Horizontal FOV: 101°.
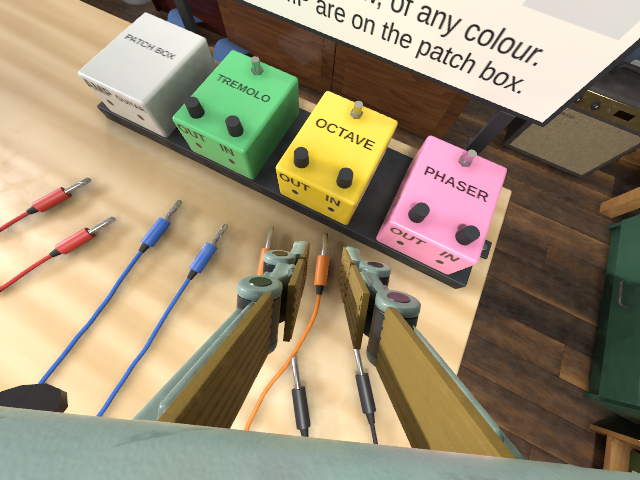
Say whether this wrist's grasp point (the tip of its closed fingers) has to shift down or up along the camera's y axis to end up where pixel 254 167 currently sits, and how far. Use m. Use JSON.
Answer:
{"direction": "up", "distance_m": 0.108}

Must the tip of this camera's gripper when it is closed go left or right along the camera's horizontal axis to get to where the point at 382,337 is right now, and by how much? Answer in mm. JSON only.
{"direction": "right", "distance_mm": 24}

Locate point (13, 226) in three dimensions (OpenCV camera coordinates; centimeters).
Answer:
(-36.1, -1.6, 31.0)

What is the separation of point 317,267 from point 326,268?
10mm

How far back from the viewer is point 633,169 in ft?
4.495

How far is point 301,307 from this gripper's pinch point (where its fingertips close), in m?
0.113

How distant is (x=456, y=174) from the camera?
0.885 ft

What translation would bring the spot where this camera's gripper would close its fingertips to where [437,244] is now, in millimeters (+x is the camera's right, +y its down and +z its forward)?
(106, -20, 47)

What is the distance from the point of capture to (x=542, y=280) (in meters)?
1.157

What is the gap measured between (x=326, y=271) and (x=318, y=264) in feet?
0.040

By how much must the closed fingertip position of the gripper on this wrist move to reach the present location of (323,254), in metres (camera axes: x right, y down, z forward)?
(0.001, -0.008, 0.108)

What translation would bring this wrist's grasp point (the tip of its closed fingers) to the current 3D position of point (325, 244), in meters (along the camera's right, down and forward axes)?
(0.003, -0.019, 0.112)

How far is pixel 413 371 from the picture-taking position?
8.9cm

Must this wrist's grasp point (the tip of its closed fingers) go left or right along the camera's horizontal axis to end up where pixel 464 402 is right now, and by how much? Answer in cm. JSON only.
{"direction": "right", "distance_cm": 3.4}

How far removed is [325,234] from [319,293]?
0.070 metres

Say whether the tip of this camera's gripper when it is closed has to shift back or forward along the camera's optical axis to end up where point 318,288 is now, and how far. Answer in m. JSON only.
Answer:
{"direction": "forward", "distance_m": 0.095}

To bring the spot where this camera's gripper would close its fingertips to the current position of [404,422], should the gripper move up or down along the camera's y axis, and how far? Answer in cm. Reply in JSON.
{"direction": "down", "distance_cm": 3.9}

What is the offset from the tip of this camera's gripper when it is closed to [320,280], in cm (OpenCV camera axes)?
(-0.3, 2.1, 9.5)

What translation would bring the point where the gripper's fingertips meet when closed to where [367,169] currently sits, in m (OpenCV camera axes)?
(0.045, -0.096, 0.068)

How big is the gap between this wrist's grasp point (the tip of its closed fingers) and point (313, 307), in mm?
112
